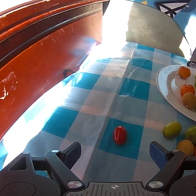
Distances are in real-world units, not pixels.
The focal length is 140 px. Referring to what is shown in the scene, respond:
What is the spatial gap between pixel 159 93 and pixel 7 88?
263mm

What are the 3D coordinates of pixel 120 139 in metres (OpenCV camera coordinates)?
(0.030, 0.056, 0.179)

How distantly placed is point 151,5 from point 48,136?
424 millimetres

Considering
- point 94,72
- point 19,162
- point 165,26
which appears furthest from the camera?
point 165,26

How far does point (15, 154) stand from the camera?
17.6 centimetres

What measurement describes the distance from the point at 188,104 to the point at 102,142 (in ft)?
0.532

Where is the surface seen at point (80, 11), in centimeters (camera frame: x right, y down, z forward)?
(-4.5, -19.8, 27.2)

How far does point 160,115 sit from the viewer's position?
0.707 feet

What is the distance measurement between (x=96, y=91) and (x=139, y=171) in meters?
0.164

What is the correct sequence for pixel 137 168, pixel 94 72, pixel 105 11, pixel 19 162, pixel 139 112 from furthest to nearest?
1. pixel 105 11
2. pixel 94 72
3. pixel 139 112
4. pixel 137 168
5. pixel 19 162

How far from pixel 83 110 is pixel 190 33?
38.8 centimetres

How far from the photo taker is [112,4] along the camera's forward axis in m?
0.372

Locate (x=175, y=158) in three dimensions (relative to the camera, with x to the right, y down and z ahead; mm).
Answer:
(53, 41, 77)

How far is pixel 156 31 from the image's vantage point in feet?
1.229

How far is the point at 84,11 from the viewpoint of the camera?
284 millimetres

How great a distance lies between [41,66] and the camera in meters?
0.221

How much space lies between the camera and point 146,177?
0.484 ft

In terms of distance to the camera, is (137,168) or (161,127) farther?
(161,127)

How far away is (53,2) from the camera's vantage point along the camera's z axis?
0.170 m

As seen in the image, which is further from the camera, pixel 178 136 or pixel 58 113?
pixel 58 113

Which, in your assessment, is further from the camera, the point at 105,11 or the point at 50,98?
the point at 105,11

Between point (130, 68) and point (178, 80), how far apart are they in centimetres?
12.0

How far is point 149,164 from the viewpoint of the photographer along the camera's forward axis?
160mm
